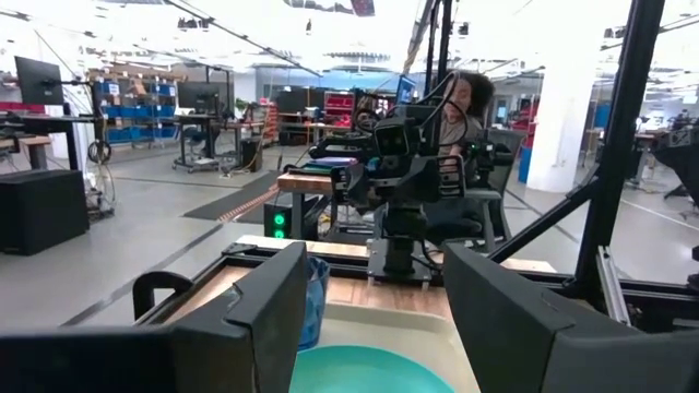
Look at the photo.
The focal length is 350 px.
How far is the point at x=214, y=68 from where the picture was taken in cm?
approx. 543 centimetres
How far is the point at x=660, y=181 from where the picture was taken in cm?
approx. 500 centimetres
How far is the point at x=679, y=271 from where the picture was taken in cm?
approx. 270 centimetres
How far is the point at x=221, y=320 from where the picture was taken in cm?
approx. 6 centimetres
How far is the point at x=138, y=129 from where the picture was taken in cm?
approx. 562 centimetres
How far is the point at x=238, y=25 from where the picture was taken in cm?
approx. 521 centimetres
